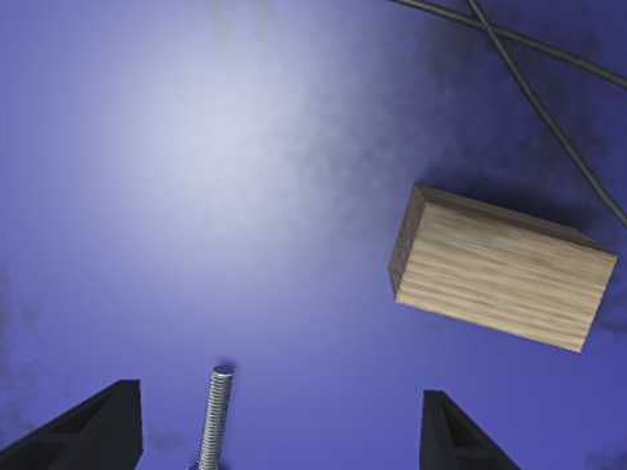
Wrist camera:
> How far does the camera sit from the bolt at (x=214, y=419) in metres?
0.241
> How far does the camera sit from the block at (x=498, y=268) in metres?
0.193
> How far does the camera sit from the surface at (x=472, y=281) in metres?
0.195
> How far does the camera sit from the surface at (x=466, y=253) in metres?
0.193
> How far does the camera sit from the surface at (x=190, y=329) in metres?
0.243
